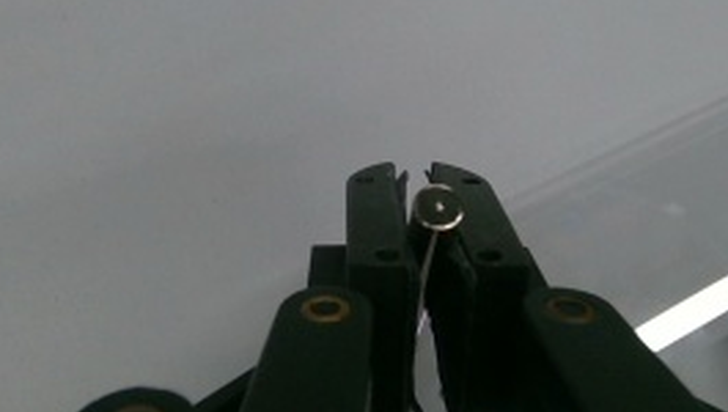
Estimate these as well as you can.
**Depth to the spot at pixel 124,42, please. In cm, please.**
Roughly 14.5 centimetres.

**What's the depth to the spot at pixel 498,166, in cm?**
Roughly 14.6 centimetres.

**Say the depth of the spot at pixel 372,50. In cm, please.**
Roughly 15.2 centimetres.

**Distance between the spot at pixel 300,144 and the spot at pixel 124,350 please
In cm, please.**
Roughly 6.0 centimetres.

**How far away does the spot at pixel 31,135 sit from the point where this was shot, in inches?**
Roughly 5.3 inches.

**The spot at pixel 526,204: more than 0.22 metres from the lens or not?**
Nope.

